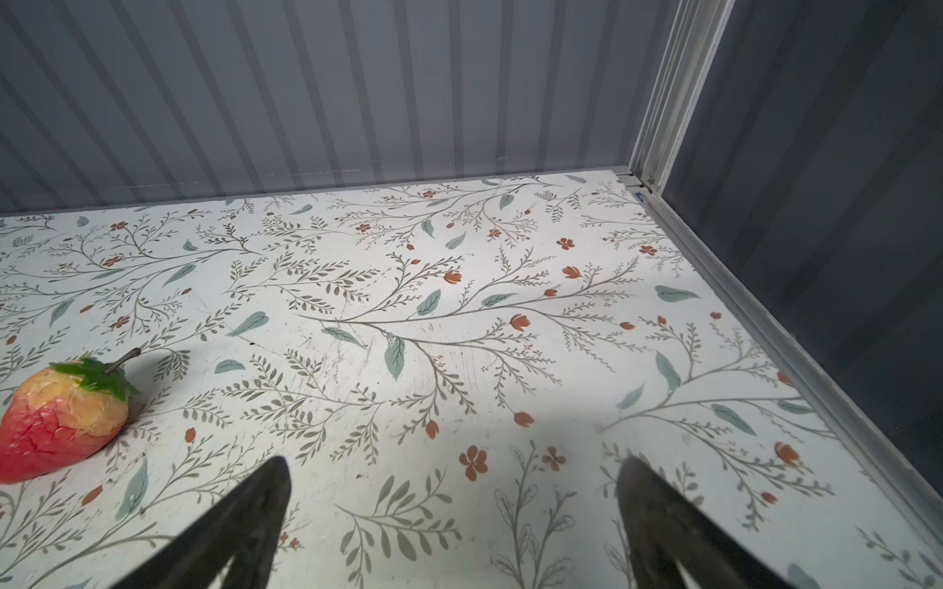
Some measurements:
range to the strawberry from gripper tips (centimeters):
23.4
